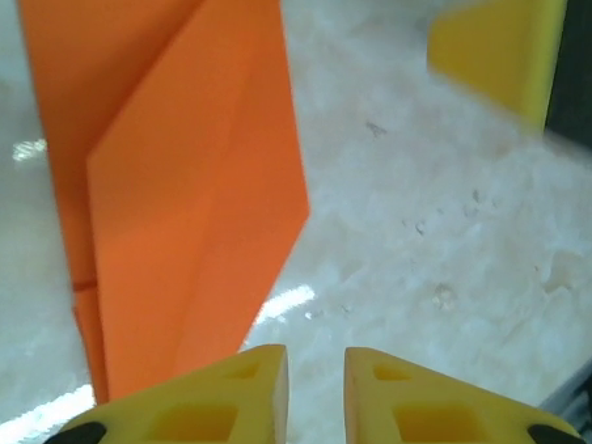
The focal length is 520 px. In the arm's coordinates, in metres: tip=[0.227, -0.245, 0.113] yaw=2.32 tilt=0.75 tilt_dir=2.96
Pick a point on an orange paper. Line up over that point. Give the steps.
Orange paper: at (160, 60)
Going straight down, the gripper lands at: (137, 272)
Gap right in the image ≈ 0.008 m
Gap up in the image ≈ 0.073 m
Image right, in the arm's axes = (cos(yaw), sin(yaw)) = (cos(2.32), sin(2.32)) = (-0.681, 0.732)
Image up, in the arm's axes = (-sin(yaw), cos(yaw)) = (-0.732, -0.681)
Move = gap right × image right + gap up × image up = 0.008 × (-0.681, 0.732) + 0.073 × (-0.732, -0.681) = (-0.059, -0.044) m
Goal = tip + move = (0.227, -0.245) + (-0.059, -0.044) = (0.168, -0.289) m
Length of the move = √((-0.059)² + (-0.044)²) = 0.074 m
Lined up to begin with (within 0.02 m)? 0.074 ≥ 0.02, so no
